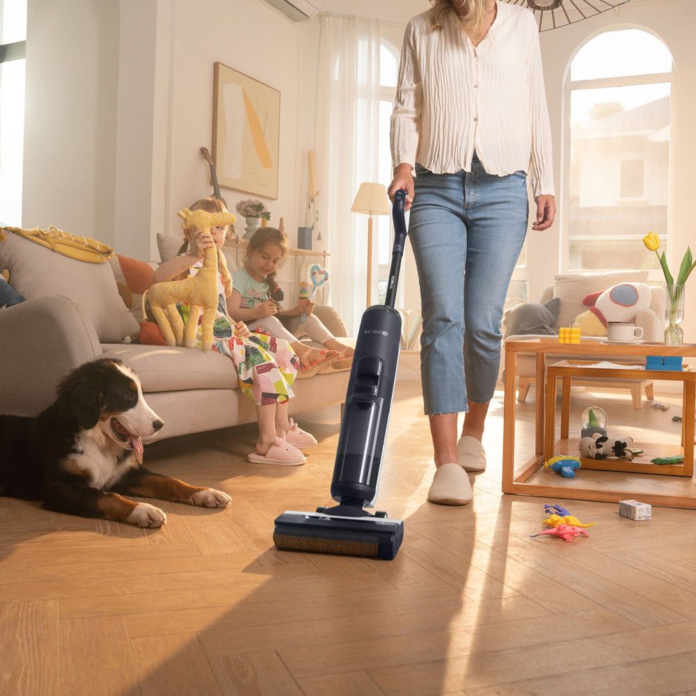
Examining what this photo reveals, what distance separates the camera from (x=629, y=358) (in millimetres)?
4129

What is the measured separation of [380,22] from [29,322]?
4.76 meters

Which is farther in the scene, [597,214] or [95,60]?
[597,214]

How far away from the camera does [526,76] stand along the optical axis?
200 centimetres

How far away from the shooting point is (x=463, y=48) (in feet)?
6.32

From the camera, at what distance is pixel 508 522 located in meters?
1.71

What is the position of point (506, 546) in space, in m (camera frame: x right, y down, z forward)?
(0.32, 0.40, 1.51)

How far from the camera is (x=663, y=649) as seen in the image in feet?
3.30

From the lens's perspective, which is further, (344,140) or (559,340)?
(344,140)

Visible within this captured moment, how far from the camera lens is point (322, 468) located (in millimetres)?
2350

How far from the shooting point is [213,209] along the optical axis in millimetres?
2861

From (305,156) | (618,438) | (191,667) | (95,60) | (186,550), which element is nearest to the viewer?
(191,667)

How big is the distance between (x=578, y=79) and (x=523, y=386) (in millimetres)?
2893

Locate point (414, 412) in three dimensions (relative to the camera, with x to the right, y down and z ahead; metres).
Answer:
(0.35, 0.34, 3.92)

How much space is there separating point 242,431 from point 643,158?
4270 mm

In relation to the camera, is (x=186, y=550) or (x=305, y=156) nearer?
(x=186, y=550)

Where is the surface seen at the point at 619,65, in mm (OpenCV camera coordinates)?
(2125, -2218, 5867)

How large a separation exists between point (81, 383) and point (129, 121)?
2.94 metres

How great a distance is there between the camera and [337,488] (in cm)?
141

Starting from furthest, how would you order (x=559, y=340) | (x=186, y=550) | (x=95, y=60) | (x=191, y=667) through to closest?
1. (x=95, y=60)
2. (x=559, y=340)
3. (x=186, y=550)
4. (x=191, y=667)

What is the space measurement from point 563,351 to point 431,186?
55cm

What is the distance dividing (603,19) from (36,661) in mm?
6144

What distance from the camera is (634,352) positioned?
191 cm
